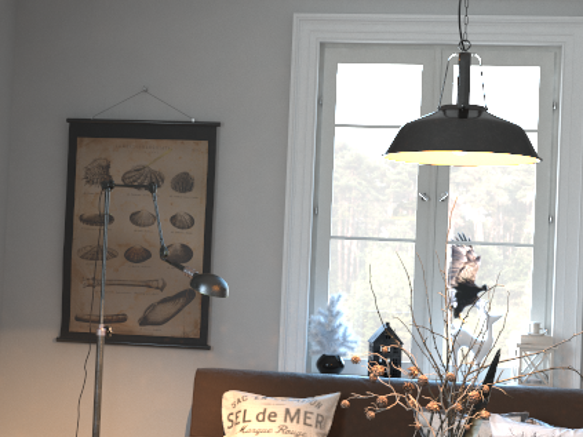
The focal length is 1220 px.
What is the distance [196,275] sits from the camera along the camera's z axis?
464 centimetres

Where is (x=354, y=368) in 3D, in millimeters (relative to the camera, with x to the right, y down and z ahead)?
(310, 741, 6060)

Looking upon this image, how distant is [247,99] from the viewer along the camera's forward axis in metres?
6.13

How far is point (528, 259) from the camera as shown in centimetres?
602

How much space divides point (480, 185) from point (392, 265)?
0.58 meters

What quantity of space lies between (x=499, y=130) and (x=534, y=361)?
2.30 metres

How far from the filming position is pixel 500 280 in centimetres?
603

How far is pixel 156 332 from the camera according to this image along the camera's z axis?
6.07 metres

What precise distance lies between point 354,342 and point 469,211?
853mm

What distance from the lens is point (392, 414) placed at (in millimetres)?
5372

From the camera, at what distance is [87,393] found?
6.13 m

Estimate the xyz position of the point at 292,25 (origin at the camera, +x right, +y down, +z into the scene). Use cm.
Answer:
(0, -96, 612)

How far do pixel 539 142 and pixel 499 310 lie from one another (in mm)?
838

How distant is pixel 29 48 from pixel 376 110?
181 centimetres

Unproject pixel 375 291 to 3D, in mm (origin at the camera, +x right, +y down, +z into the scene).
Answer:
(412, 361, 6073)

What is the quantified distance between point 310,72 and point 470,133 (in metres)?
2.45

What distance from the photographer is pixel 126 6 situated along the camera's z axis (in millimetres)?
6202

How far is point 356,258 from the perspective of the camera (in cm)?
609
